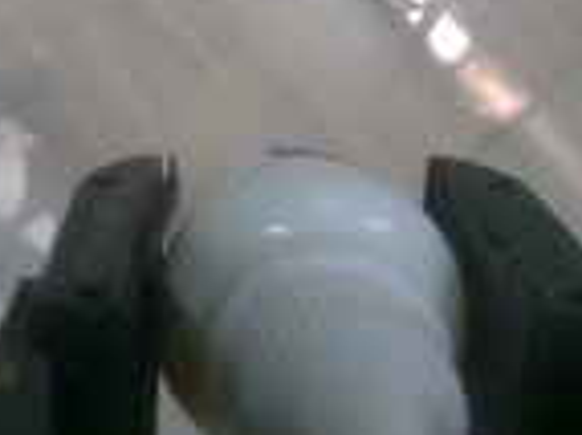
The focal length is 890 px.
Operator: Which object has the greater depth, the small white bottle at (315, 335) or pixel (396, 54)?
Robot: Pixel (396, 54).
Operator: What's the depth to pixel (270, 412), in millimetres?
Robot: Around 73 mm.
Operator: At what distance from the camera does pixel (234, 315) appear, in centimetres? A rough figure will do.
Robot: Around 8 cm.
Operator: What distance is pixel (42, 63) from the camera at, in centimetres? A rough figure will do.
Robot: Around 22 cm.
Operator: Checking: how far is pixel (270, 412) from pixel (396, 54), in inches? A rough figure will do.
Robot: Around 7 in.
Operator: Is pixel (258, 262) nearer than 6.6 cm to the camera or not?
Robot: Nope.
